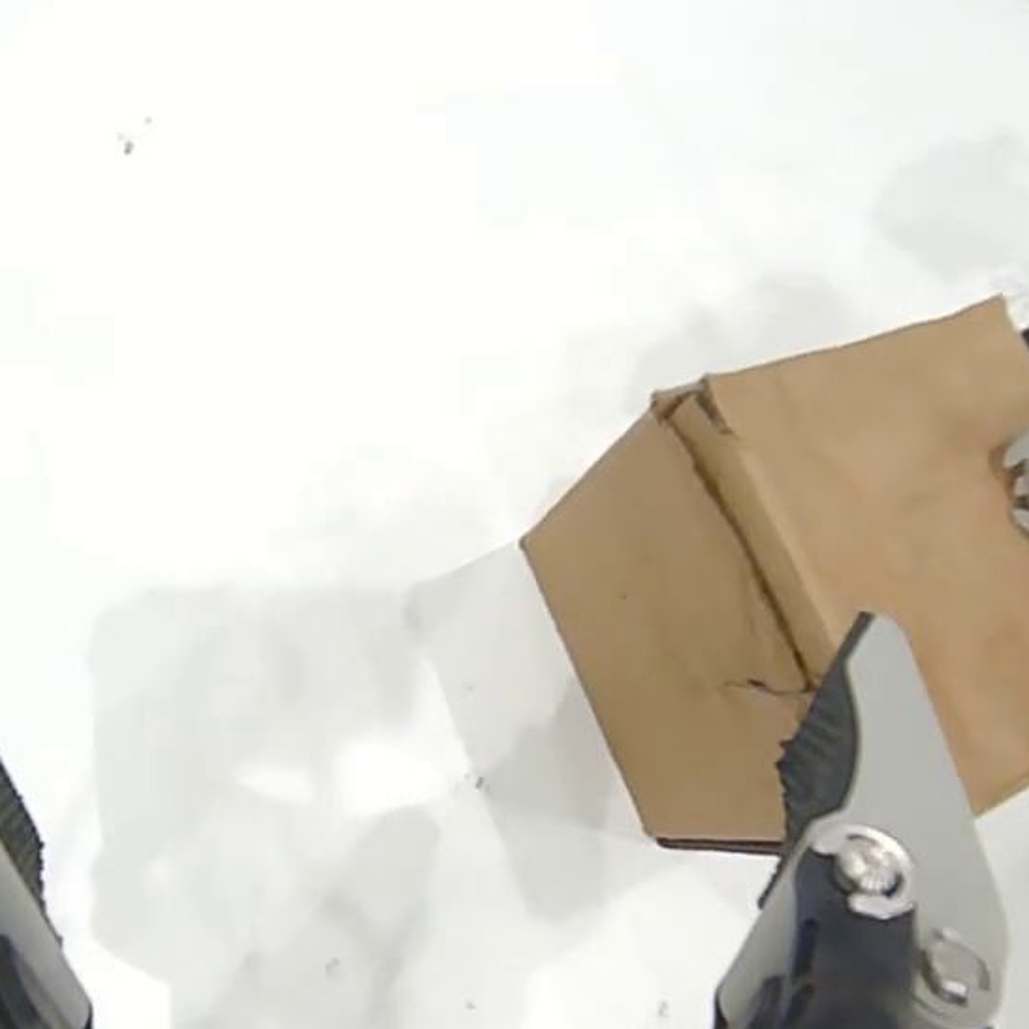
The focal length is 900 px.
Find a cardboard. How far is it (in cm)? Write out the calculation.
Pixel: (704, 569)
Opposite edges: (590, 704), (1010, 519)
Apparent span = √((1010 - 590)² + (704 - 519)²) = 459 px
True span ≈ 9.3 cm
Distance from the camera = focal length · true span / apparent span = 900 · 9.3 / 459 = 18.2 cm
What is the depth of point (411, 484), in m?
0.227
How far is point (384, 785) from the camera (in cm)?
20.8
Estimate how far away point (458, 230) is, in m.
0.248
